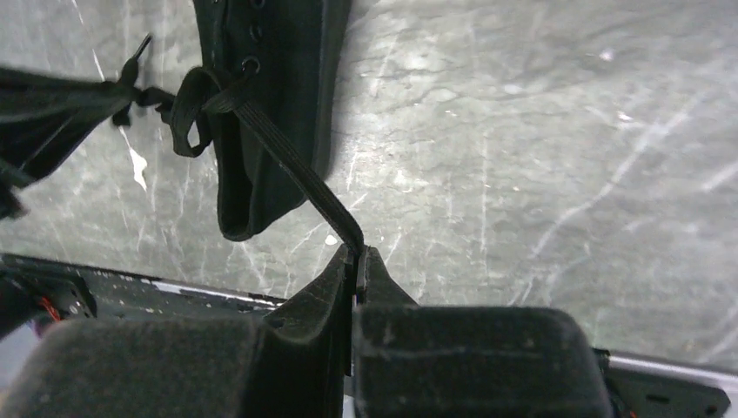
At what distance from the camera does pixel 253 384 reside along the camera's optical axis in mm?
34

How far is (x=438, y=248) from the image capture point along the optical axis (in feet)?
0.924

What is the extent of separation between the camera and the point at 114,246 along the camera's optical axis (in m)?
0.380

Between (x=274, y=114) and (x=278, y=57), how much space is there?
30mm

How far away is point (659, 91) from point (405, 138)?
0.141m

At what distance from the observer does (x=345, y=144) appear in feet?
0.853

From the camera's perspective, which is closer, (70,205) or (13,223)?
(70,205)

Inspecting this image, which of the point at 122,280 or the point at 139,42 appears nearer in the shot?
the point at 139,42

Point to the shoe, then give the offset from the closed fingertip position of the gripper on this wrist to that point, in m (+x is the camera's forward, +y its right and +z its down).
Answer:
[278, 104], offset (0.056, -0.047, -0.074)

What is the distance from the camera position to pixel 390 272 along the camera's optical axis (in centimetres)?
30.4

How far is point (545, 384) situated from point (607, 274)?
0.890ft

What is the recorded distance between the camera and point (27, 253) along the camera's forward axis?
42.8 centimetres

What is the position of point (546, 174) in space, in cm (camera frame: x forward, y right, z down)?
(23.5, 10.6, -2.0)

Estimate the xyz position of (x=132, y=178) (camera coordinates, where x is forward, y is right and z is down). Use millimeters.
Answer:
(326, -212, -25)

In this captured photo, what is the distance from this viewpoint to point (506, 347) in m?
0.033

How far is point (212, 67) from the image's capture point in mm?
179

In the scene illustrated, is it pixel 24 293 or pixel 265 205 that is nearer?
pixel 265 205

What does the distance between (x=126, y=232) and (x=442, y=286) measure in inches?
12.01
